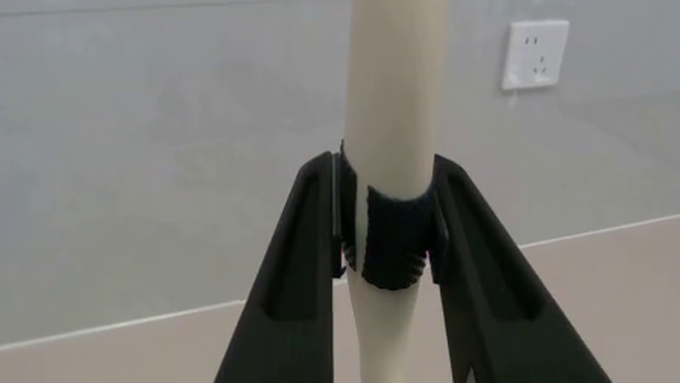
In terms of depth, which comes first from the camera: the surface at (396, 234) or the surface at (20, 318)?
surface at (396, 234)

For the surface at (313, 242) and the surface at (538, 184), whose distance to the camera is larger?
surface at (538, 184)

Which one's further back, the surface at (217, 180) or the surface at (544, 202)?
surface at (544, 202)

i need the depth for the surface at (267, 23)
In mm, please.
501

